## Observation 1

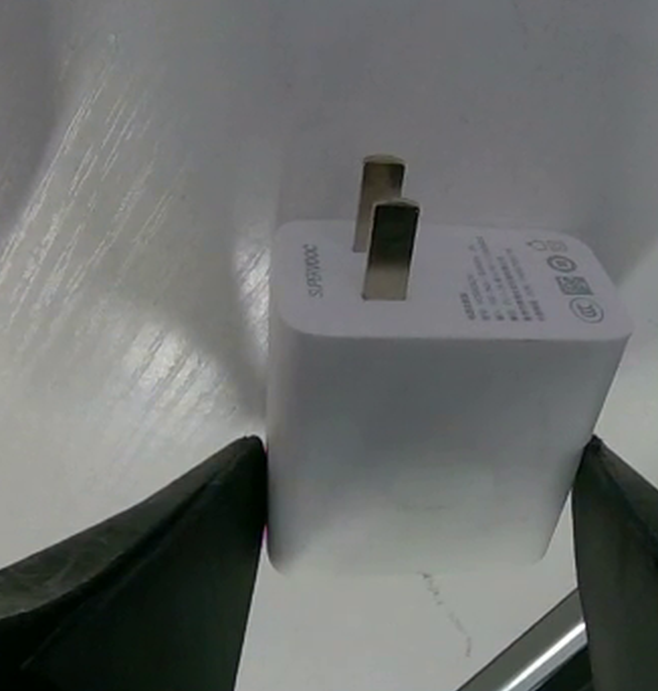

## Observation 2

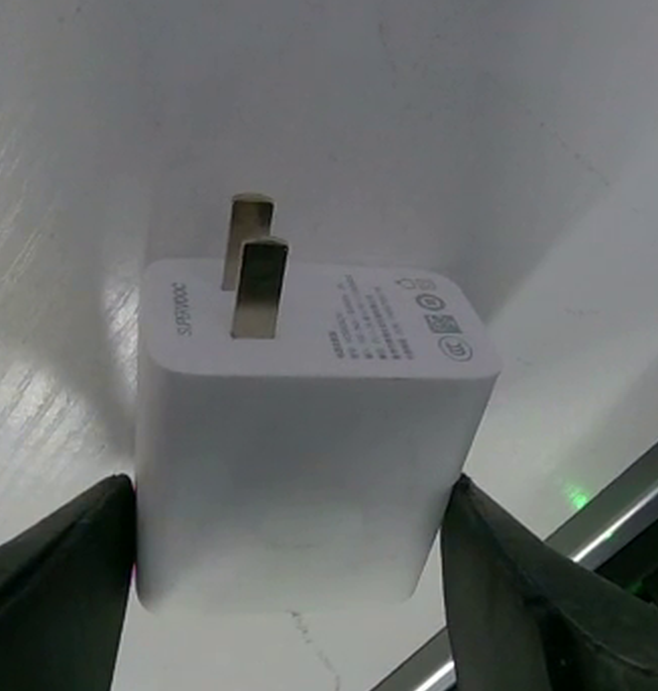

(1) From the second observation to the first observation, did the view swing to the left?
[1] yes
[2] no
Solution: [1]
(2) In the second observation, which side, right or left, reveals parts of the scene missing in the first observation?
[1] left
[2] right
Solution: [2]
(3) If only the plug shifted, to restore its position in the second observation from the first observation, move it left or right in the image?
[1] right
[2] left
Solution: [2]
